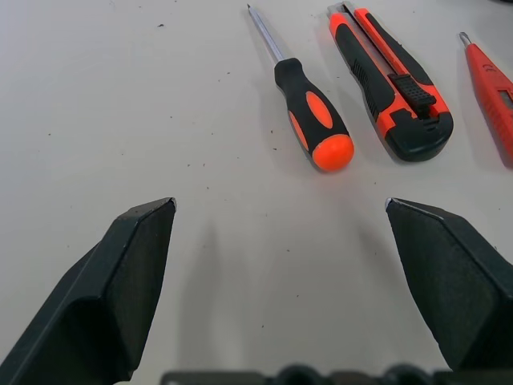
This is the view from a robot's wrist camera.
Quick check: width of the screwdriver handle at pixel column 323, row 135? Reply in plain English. 2.3 cm wide.
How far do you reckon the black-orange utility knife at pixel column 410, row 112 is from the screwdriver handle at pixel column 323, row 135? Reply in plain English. Around 5.3 cm.
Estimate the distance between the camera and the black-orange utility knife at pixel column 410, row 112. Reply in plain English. That's 16.8 cm.
